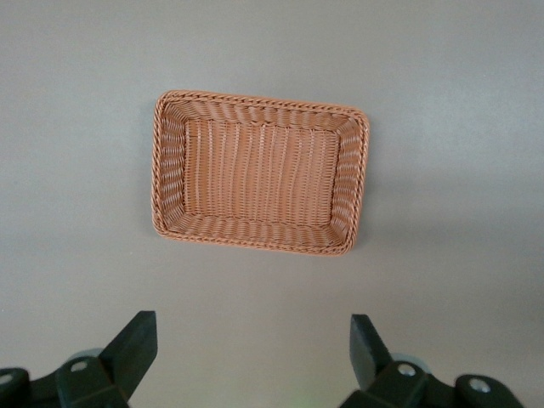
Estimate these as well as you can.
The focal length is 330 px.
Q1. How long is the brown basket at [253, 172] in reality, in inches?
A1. 13.6 inches.

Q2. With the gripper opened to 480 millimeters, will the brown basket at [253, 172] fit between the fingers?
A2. Yes.

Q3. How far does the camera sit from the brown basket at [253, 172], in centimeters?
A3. 59.4 centimeters.

